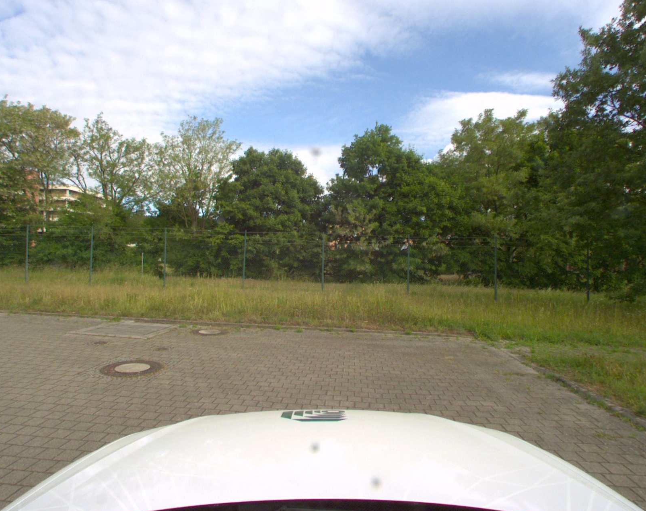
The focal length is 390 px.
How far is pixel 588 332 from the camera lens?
859 centimetres

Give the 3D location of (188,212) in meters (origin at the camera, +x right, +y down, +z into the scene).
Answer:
(-10.79, -3.35, 30.74)

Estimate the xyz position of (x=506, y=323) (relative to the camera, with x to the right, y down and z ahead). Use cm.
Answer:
(408, 151, 888)

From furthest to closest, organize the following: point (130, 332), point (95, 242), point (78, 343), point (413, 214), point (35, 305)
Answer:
1. point (95, 242)
2. point (413, 214)
3. point (35, 305)
4. point (130, 332)
5. point (78, 343)

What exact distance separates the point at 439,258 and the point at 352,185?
308 inches

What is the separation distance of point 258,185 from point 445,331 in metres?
22.4

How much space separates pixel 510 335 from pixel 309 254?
62.8 feet

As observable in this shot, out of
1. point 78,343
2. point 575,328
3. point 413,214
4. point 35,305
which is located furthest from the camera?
point 413,214

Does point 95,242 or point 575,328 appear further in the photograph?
point 95,242

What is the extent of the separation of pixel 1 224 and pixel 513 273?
35.3 meters

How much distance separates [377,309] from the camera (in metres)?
9.33

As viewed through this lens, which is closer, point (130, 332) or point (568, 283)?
point (130, 332)

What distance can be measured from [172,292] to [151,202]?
18812 millimetres

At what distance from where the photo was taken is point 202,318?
8755mm

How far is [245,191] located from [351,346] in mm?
23185

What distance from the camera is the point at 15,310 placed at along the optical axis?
355 inches

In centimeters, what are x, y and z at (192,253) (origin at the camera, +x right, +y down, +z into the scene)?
(-946, -13, 2782)

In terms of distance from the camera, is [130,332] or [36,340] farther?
[130,332]

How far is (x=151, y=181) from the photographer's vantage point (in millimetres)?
30861

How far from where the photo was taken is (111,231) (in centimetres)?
3013

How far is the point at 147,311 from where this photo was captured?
919 cm

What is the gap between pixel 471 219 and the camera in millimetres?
24522

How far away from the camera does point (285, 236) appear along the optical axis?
2602 cm
